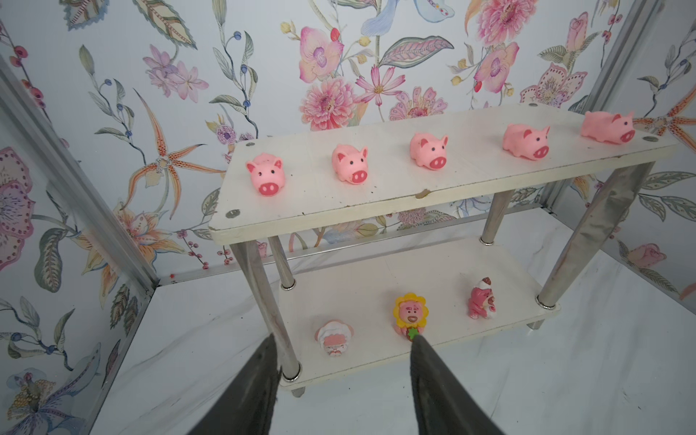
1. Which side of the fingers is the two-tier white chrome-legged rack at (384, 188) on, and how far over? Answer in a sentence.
The sideways correction needed to align the end effector with the two-tier white chrome-legged rack at (384, 188) is 3.7 cm to the right.
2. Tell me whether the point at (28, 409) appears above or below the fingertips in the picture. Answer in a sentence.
In the picture, the point at (28, 409) is below the fingertips.
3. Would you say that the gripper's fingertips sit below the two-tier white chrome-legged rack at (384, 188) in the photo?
Yes.
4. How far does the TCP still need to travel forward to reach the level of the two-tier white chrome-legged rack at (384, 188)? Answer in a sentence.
To be level with the two-tier white chrome-legged rack at (384, 188), the gripper must still advance 15.2 cm.
